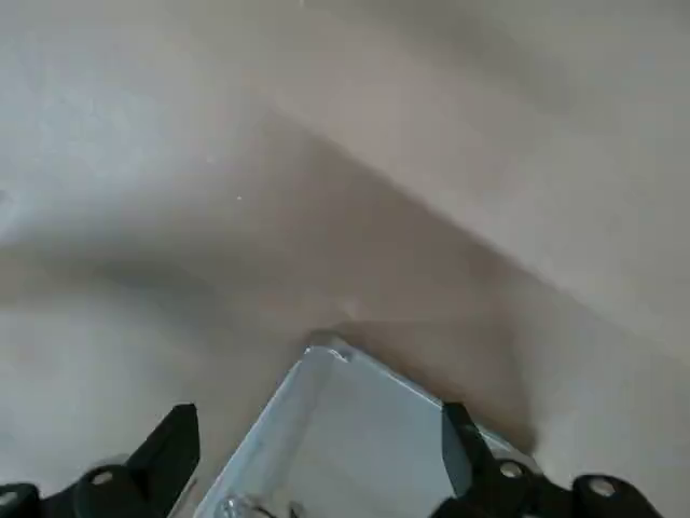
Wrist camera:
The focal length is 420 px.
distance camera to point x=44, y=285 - 293mm
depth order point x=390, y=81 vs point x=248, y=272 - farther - point x=248, y=272
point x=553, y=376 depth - 233mm
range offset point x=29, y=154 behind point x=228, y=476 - 99mm
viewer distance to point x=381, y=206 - 216mm
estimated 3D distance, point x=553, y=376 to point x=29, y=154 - 336mm
